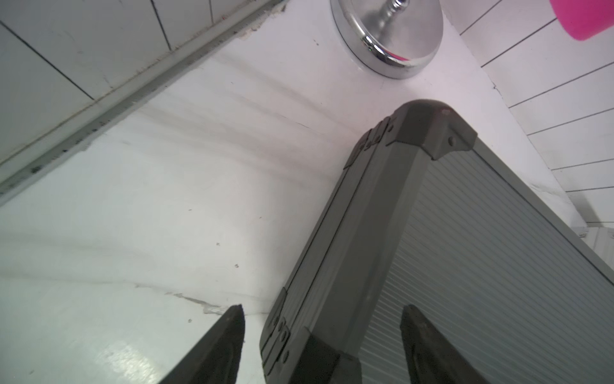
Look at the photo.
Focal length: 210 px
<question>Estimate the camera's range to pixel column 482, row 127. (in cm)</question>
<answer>31.1cm</answer>
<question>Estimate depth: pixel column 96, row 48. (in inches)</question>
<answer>5.8in</answer>
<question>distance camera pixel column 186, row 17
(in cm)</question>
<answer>17.9cm</answer>
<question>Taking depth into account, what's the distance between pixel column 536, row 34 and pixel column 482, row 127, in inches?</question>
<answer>4.5in</answer>
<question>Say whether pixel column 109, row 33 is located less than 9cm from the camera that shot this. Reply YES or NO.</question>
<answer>NO</answer>
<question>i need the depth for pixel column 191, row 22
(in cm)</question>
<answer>18.3cm</answer>
